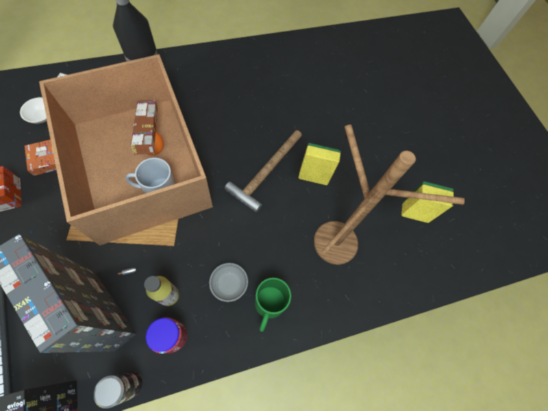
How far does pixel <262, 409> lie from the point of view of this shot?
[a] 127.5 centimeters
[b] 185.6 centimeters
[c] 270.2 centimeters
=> a
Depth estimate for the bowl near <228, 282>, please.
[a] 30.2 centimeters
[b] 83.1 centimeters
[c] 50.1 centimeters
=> b
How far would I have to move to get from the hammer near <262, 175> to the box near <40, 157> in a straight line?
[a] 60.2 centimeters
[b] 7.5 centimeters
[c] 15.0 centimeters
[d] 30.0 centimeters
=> a
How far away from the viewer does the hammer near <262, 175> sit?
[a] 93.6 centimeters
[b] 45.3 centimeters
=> a
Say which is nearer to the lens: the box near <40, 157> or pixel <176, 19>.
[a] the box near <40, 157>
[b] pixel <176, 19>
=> a
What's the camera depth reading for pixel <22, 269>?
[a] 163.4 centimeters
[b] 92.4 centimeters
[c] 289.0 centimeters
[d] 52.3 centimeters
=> d
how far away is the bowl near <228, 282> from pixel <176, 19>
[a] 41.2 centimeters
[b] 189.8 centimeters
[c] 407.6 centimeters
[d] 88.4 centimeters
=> b
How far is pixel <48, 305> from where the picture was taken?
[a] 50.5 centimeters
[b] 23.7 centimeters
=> a
